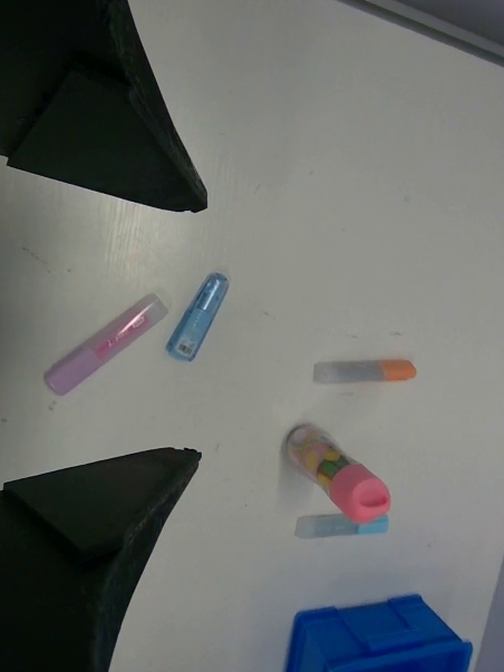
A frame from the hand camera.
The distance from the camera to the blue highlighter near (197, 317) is 39.3 cm.
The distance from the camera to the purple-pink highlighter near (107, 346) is 36.9 cm.
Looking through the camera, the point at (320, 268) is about 44.0 cm away.
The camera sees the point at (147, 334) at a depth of 39.3 cm.
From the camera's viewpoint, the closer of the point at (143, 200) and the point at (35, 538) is the point at (35, 538).
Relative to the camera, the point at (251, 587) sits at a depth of 48.2 cm.
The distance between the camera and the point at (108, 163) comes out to 11.3 cm.
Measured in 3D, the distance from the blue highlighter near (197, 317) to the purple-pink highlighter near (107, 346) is 8.2 cm.
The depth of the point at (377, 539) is 53.4 cm.
